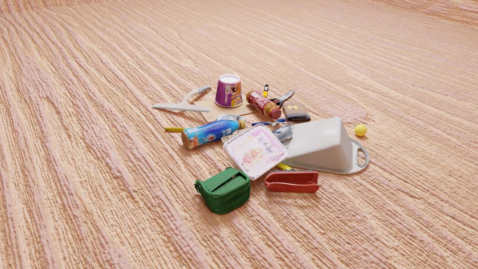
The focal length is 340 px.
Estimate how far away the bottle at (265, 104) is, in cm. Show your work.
Edge pixels: (247, 93), (280, 116)
Actual span across the view ≈ 14.8 cm
Apparent span = √((280 - 247)² + (116 - 93)²) = 40 px
Distance from the camera = focal length × actual span / apparent span = 340 × 14.8 / 40 = 125.8 cm
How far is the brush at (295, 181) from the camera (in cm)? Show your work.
Edge pixels: (264, 181), (317, 181)
Actual span across the view ≈ 14.6 cm
Apparent span = 317 - 264 = 53 px
Distance from the camera = focal length × actual span / apparent span = 340 × 14.6 / 53 = 93.7 cm
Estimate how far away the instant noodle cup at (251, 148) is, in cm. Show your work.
Edge pixels: (235, 166), (276, 137)
Actual span across the view ≈ 14.8 cm
Apparent span = √((276 - 235)² + (166 - 137)²) = 50 px
Distance from the camera = focal length × actual span / apparent span = 340 × 14.8 / 50 = 100.6 cm
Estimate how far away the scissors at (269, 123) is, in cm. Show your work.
Edge pixels: (251, 124), (293, 122)
Actual span across the view ≈ 14.3 cm
Apparent span = √((293 - 251)² + (124 - 122)²) = 42 px
Distance from the camera = focal length × actual span / apparent span = 340 × 14.3 / 42 = 115.8 cm
